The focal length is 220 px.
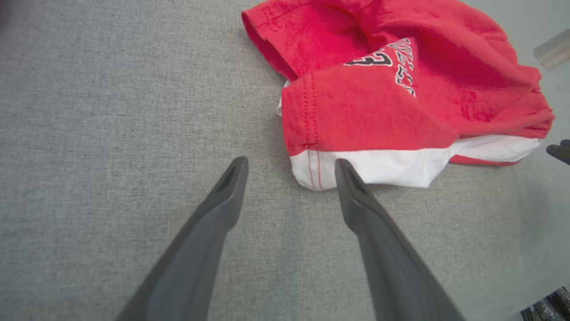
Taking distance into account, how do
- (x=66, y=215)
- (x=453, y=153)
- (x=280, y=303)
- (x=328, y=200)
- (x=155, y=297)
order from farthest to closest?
(x=453, y=153), (x=328, y=200), (x=280, y=303), (x=66, y=215), (x=155, y=297)

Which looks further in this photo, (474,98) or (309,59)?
(474,98)

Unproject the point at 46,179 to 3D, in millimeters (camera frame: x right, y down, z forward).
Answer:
(-122, 13, 105)

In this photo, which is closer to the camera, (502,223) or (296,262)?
(296,262)

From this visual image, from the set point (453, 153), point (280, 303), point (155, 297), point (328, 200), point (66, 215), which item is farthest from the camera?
point (453, 153)

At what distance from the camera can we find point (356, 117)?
0.120 metres

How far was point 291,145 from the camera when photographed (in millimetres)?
120

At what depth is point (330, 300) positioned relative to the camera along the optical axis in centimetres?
13.8

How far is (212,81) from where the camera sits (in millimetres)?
149

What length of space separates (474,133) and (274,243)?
183 millimetres

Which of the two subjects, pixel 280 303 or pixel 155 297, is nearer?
pixel 155 297

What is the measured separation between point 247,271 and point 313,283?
44mm

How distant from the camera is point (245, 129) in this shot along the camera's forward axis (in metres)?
0.146

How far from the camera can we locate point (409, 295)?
5.2 centimetres

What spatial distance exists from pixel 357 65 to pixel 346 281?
13.8cm

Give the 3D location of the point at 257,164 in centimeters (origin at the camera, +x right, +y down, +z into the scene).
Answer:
(-1.7, 0.7, 14.2)

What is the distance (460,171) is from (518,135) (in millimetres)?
71

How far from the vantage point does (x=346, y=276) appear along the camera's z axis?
14.4 cm

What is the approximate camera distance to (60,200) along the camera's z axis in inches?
4.13

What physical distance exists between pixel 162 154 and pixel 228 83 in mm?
65

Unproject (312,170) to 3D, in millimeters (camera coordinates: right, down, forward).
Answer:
(16, 9, 123)

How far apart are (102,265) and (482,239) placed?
289 millimetres

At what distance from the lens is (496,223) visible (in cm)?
20.3
